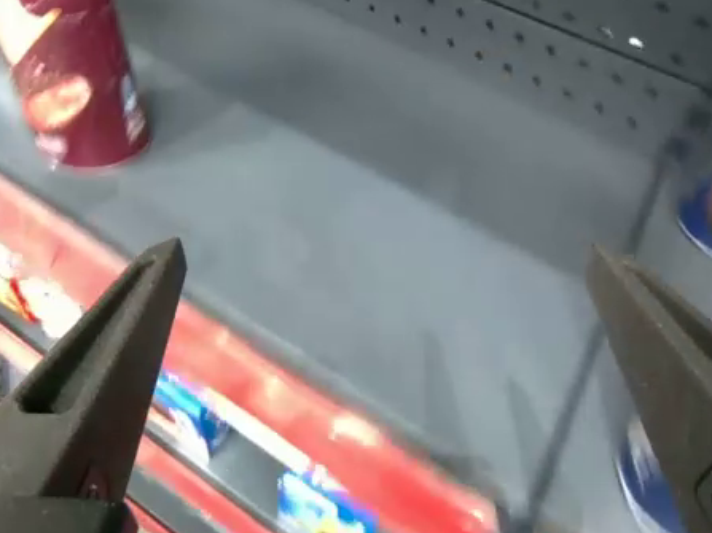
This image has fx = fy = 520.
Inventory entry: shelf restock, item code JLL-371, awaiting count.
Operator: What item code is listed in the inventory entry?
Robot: JLL-371
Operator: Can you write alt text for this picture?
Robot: A gripper reaches over a mostly empty grey store shelf with red edging and a few packaged goods around it.
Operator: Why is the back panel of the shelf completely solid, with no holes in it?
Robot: The back panel isn't solid; it has rows of small holes in it.
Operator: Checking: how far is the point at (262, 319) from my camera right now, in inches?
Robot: About 10.5 inches.
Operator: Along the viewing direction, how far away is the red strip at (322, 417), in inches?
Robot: Close to 9.8 inches.
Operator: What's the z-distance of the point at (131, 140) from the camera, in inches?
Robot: Roughly 12.4 inches from the viewpoint.
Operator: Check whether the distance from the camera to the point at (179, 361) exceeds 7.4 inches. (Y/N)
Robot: Y.
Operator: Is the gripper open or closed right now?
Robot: The gripper is open, with a wide gap between its two jaws.
